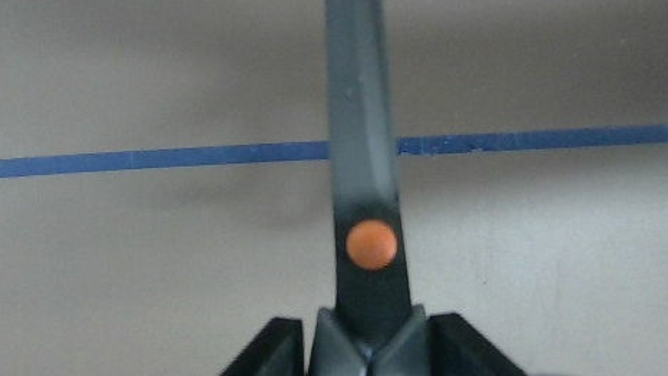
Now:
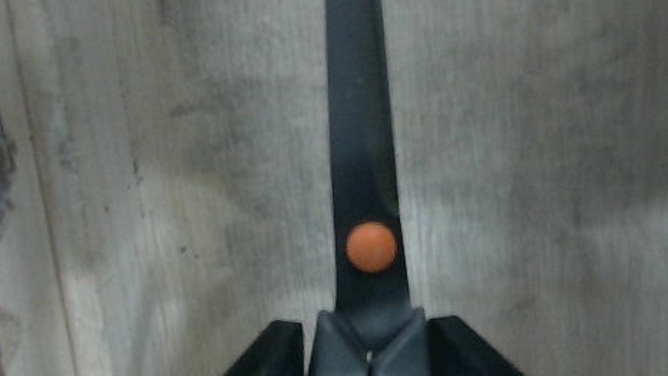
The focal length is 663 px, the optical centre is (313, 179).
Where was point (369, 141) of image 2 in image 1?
moved
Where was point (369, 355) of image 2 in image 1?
moved
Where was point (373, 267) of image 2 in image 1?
moved
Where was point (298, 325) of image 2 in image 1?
on the gripper
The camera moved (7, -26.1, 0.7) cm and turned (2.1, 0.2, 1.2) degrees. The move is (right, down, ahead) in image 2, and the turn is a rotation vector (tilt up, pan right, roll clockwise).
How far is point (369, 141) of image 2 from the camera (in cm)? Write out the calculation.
Same point in image 1: it moved, so can't triangulate
Depth ≈ 13.6 cm
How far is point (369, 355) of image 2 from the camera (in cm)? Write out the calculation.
Same point in image 1: it moved, so can't triangulate
Depth ≈ 13.8 cm
